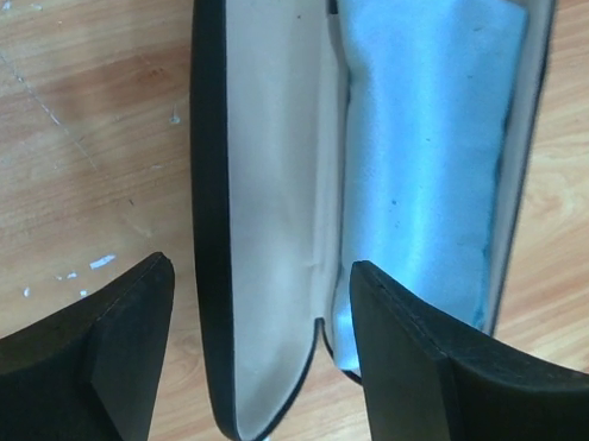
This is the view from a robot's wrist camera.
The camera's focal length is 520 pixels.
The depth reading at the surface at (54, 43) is 142 mm.
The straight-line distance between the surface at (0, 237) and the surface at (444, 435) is 144 mm.
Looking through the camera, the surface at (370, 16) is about 147 mm away.
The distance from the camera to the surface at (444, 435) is 75 mm.
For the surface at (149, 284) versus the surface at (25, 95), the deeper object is the surface at (25, 95).
